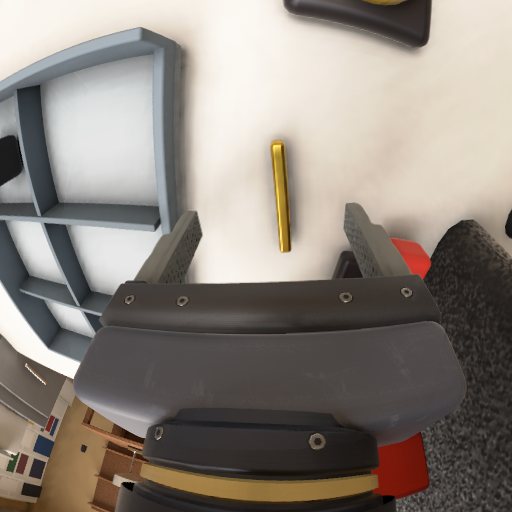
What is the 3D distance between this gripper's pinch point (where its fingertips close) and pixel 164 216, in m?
0.076

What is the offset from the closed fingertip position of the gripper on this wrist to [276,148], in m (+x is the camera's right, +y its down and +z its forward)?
(0.003, -0.046, -0.011)

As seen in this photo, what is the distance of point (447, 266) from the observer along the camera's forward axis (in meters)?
0.183

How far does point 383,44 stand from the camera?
109 mm

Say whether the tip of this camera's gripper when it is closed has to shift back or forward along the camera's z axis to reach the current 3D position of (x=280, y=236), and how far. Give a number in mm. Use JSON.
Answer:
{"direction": "forward", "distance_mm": 30}

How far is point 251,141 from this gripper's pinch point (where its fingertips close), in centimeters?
5.9

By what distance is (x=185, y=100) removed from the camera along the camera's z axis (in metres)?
0.147

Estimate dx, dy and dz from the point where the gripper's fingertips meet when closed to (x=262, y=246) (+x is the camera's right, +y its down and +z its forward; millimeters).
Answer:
(-4, 16, 56)

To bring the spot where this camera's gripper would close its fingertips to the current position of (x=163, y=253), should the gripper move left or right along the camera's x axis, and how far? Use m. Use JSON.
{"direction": "left", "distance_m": 0.058}

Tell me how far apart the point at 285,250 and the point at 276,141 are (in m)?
0.086

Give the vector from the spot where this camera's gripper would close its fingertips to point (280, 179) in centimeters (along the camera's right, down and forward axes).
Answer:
(0.7, -2.8, 0.2)

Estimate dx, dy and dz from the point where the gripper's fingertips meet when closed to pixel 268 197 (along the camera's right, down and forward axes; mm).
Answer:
(0, -21, 28)

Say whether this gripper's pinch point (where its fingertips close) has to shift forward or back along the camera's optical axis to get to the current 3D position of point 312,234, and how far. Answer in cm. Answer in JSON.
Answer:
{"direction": "forward", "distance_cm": 4.5}

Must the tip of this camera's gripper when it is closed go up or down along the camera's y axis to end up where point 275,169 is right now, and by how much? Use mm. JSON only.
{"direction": "up", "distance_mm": 34}

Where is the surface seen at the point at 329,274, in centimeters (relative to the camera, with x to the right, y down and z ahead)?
(7.1, 1.8, 23.2)

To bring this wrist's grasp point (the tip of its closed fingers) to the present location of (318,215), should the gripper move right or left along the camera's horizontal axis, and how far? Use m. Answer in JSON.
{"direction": "right", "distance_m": 0.041}

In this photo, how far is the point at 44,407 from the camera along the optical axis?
64.3 centimetres

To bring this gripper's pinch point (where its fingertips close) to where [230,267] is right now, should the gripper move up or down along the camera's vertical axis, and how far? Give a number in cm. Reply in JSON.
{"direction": "down", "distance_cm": 3.6}
